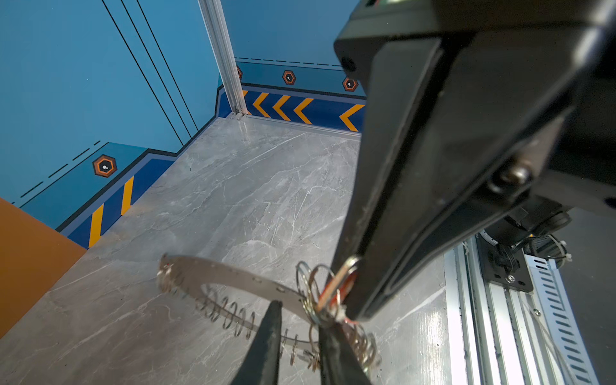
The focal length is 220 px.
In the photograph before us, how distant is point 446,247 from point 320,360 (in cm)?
6.0

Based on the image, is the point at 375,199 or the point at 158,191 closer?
the point at 375,199

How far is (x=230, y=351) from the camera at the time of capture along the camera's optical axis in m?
0.338

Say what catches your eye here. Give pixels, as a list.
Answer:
- keyring [233,275]

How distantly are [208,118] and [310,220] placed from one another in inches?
19.66

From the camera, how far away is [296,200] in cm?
51.5

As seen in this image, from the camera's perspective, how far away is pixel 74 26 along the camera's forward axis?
380mm

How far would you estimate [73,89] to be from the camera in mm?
395

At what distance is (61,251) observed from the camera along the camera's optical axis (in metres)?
0.423

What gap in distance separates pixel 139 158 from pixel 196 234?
241 mm

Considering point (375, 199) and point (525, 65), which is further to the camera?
point (375, 199)

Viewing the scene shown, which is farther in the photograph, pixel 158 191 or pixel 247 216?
pixel 158 191

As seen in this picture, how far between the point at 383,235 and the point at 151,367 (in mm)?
442

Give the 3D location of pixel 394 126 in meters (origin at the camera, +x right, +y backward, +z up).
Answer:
(0.028, -0.064, 0.017)

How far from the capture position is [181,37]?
573 millimetres

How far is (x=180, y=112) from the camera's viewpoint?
62.0 centimetres

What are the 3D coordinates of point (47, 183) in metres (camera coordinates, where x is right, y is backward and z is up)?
(-0.453, -0.387, 0.007)

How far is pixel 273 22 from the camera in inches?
23.64
